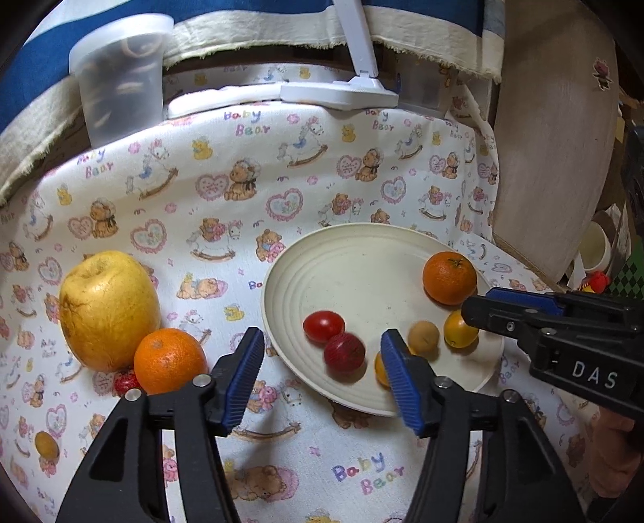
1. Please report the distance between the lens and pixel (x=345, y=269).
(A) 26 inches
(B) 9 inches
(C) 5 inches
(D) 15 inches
(B) 9 inches
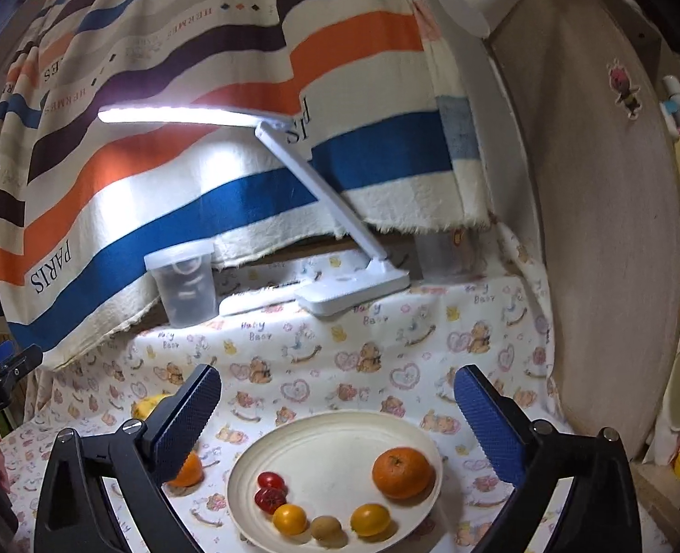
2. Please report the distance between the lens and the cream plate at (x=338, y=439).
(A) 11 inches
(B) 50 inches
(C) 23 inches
(A) 11 inches
